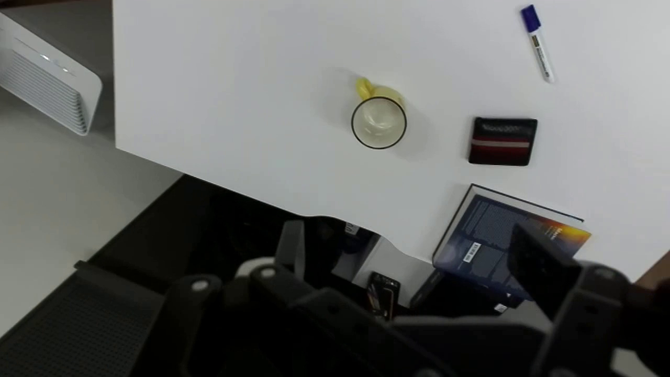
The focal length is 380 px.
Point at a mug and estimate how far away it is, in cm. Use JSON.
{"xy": [378, 117], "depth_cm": 73.8}
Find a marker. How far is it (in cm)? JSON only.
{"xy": [531, 20], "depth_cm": 60.8}
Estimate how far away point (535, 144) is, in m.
0.717
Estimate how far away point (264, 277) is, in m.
0.113
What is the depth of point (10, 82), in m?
1.181
